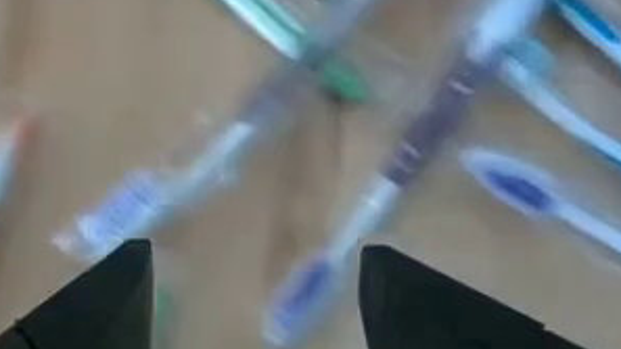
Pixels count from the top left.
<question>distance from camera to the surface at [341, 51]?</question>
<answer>It's roughly 24.9 centimeters from the lens.</answer>
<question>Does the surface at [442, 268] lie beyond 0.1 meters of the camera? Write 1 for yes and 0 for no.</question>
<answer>1</answer>
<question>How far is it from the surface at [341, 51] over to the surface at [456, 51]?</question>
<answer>My estimate is 4.0 centimeters.</answer>
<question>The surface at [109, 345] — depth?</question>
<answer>Close to 7.4 centimeters.</answer>
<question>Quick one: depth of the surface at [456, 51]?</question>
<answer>The camera is 24.8 centimeters from the surface at [456, 51].</answer>
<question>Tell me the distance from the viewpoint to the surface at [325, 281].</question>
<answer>About 21.8 centimeters.</answer>
